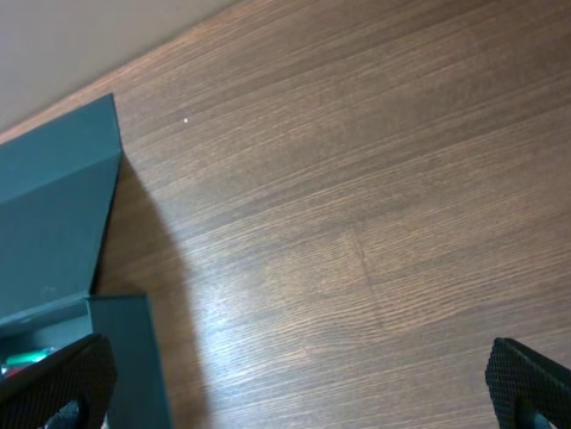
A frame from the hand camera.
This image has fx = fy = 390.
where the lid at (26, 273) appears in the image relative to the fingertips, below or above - above
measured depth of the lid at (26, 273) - 37.8cm
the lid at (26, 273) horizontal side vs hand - left
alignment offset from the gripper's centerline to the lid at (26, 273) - left: 27.4cm / down: 14.0cm
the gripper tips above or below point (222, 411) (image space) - above
